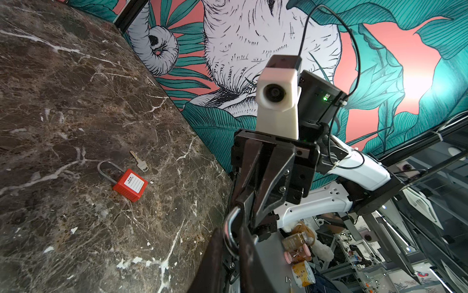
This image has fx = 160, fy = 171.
What's the camera's distance to the red padlock, in millimeters?
297 mm
Whats the length of the red padlock
(in millimeters)
91 mm
how far away is the small silver key from the camera in this shot
(in millimeters)
364 mm
